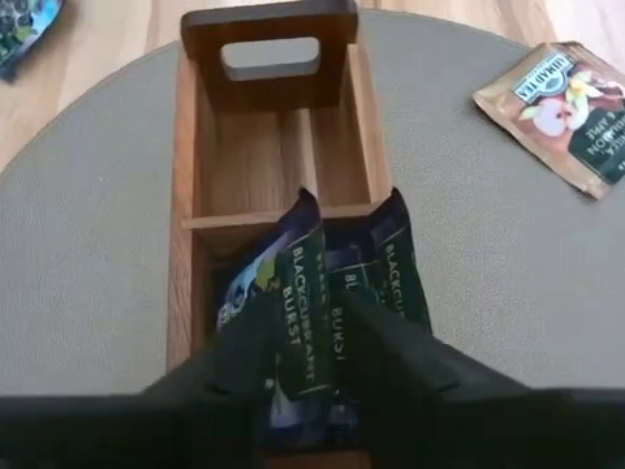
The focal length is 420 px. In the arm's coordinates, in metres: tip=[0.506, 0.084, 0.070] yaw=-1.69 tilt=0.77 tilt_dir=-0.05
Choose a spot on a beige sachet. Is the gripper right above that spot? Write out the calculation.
Beige sachet: pixel (573, 115)
Spot straight below the gripper: (313, 308)
Offset right in the picture ~ 0.134 m
Offset up in the picture ~ 0.111 m
Picture right, in the arm's axes = (cos(yaw), sin(yaw)) = (cos(-1.69), sin(-1.69)) = (-0.119, -0.993)
Picture up, in the arm's axes = (-sin(yaw), cos(yaw)) = (0.993, -0.119)
Move = offset right * picture right + offset up * picture up = 0.134 * (-0.119, -0.993) + 0.111 * (0.993, -0.119) = (0.094, -0.146) m
Goal = tip + move = (0.506, 0.084) + (0.094, -0.146) = (0.600, -0.062) m
Distance to move = sqrt(0.094**2 + (-0.146)**2) = 0.174 m
Lined up (within 0.02 m)? 0.174 >= 0.02, so no
